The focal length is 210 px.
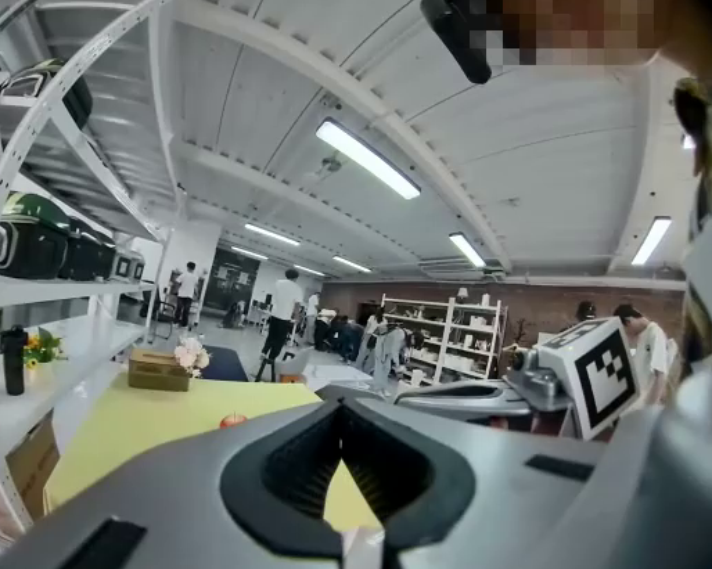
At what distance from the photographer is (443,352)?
4108mm

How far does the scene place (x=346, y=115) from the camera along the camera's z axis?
65.99 inches

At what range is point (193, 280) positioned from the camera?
4046mm

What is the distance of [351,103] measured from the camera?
1339 mm

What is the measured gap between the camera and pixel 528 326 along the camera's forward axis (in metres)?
3.370

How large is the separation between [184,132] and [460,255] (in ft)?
16.851

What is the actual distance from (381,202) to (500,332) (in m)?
3.341

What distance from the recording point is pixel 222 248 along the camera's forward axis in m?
5.013

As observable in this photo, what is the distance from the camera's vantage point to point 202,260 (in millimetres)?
4499

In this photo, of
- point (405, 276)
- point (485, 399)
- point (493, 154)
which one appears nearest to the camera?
point (485, 399)

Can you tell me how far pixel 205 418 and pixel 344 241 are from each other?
15.494 ft

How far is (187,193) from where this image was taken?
11.360ft

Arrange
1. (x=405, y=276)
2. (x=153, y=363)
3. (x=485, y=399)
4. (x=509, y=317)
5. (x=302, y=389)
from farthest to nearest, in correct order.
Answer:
1. (x=405, y=276)
2. (x=509, y=317)
3. (x=302, y=389)
4. (x=153, y=363)
5. (x=485, y=399)

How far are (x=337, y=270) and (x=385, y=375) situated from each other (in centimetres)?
340.6

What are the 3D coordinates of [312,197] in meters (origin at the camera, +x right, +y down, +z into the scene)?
(-0.691, -1.436, 3.248)

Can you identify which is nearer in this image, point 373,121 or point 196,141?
point 373,121

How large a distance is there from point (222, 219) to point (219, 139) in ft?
9.347

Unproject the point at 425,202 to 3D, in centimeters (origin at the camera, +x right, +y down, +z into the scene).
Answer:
(99.9, -116.0, 284.7)

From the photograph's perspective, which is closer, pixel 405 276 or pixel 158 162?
pixel 158 162

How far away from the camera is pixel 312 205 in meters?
3.271

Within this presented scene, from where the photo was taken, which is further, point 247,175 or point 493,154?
point 247,175

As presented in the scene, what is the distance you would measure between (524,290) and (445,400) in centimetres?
486.0

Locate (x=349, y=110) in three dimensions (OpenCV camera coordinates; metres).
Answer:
(-0.023, -1.592, 1.614)
